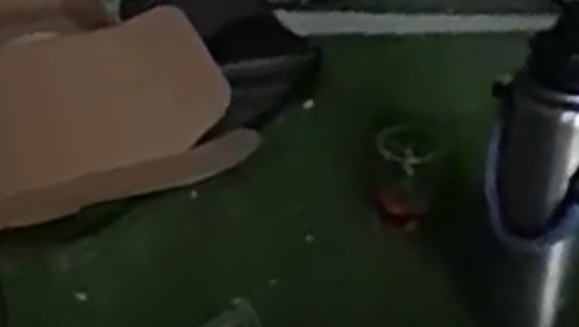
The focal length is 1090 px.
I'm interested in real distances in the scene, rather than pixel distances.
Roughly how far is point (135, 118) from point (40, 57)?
17.8 centimetres

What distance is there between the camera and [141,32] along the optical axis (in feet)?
3.944

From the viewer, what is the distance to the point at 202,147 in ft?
3.446

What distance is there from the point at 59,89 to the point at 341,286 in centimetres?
54.1

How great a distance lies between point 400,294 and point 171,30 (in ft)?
1.770

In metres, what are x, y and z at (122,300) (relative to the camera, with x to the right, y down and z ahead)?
(-0.135, 0.111, 0.875)

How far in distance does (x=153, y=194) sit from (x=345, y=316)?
0.946 ft

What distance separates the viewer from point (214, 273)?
2.978ft

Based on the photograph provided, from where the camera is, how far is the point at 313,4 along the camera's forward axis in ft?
4.684

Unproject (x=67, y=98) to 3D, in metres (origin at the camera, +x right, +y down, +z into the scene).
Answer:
(-0.254, -0.074, 1.242)

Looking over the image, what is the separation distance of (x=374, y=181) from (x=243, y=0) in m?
0.483

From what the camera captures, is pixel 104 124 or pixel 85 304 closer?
pixel 85 304

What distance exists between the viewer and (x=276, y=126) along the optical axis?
1070 mm

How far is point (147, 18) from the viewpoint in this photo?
120.1 centimetres

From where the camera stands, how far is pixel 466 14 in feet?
4.832

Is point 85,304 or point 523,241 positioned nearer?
point 523,241

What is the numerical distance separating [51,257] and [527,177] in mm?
402

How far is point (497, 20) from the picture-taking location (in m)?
1.444

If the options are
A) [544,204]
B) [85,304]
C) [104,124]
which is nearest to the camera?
[544,204]

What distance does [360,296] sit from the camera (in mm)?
795

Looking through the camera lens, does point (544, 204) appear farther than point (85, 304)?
No

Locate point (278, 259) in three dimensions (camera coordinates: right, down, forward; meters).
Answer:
(-0.009, 0.080, 0.913)

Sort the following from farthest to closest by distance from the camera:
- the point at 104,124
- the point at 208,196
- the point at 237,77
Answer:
the point at 104,124
the point at 237,77
the point at 208,196
